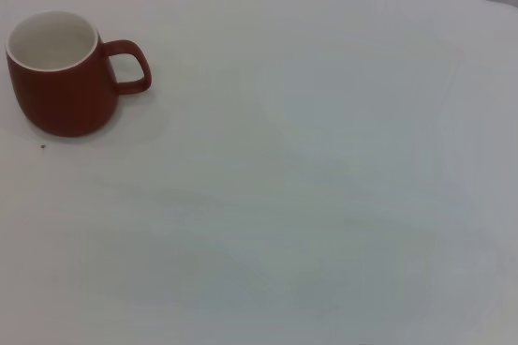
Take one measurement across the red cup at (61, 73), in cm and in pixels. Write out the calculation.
True span ≈ 10.1 cm
Opposite edges: (21, 108), (101, 40)
Span in the image = √((101 − 21)² + (108 − 40)²) = 105 px
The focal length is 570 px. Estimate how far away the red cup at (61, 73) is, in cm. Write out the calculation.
Distance from the camera = focal length × true span / span in the image = 570 × 10.1 / 105 = 54.8 cm
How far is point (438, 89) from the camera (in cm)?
63.9
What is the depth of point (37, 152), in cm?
55.8
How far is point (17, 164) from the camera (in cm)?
54.9
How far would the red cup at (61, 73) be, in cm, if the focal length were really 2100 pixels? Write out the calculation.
Distance from the camera = focal length × true span / span in the image = 2100 × 10.1 / 105 = 202.0 cm
